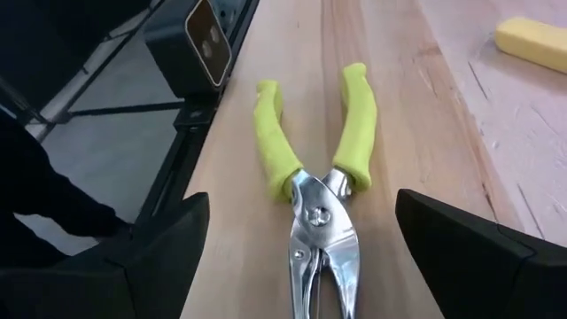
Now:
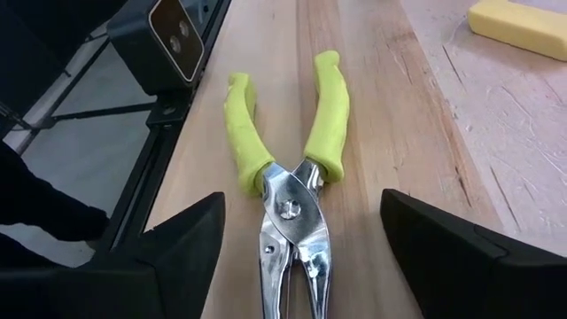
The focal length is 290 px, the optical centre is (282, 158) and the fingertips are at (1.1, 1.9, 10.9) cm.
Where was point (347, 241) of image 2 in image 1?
[376, 248]
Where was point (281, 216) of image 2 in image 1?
[310, 223]
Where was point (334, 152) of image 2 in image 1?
[362, 163]
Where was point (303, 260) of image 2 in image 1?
[332, 266]
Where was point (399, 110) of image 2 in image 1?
[424, 124]
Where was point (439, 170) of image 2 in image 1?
[466, 186]
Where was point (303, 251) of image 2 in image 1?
[332, 257]
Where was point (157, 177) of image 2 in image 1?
[184, 178]
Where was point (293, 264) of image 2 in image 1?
[322, 269]
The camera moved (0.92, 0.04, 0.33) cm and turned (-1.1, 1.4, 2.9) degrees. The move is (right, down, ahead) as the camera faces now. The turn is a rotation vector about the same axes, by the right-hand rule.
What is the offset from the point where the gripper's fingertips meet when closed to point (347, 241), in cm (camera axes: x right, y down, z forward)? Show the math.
Same point in image 1: (376, 248)
Lens distortion: small
With the camera's turn undone = (376, 248) rotated by (1.1, -1.4, -2.9) degrees = (372, 237)
Disparity in x = 372 - 347 = 25 px
Pixels from centre = 372 - 282 = 90 px
Depth = (focal length · move right - pixels from centre · move ahead) / disparity = (290 · 0.92 - 90 · 0.33) / 25 = (266.8 - 29.7) / 25 = 237.1 / 25 = 9.5 cm
Right of the camera = (x - centre x) · depth / focal length = (347 - 282) · 9.5 / 290 = 2.1 cm
Down from the camera = (y - centre y) · depth / focal length = (241 - 158) · 9.5 / 290 = 2.7 cm
From the fingertips = (right, down, depth) - fingertips = (2.1, 2.7, 9.5) - (1.1, 1.9, 10.9) = (1.0, 0.8, -1.4) cm
Between the fingers? yes
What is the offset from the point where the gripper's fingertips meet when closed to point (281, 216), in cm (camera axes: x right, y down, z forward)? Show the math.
Same point in image 1: (310, 223)
Lens distortion: small
With the camera's turn undone = (310, 223) rotated by (1.1, -1.4, -2.9) degrees = (306, 216)
Disparity in x = 306 - 281 = 25 px
Pixels from centre = 306 - 282 = 24 px
Depth = (focal length · move right - pixels from centre · move ahead) / disparity = (290 · 0.92 - 24 · 0.33) / 25 = (266.8 - 7.92) / 25 = 258.88 / 25 = 10.4 cm
Right of the camera = (x - centre x) · depth / focal length = (281 - 282) · 10.4 / 290 = 0.0 cm
Down from the camera = (y - centre y) · depth / focal length = (216 - 158) · 10.4 / 290 = 2.1 cm
From the fingertips = (right, down, depth) - fingertips = (0.0, 2.1, 10.4) - (1.1, 1.9, 10.9) = (-1.1, 0.2, -0.5) cm
Between the fingers? yes
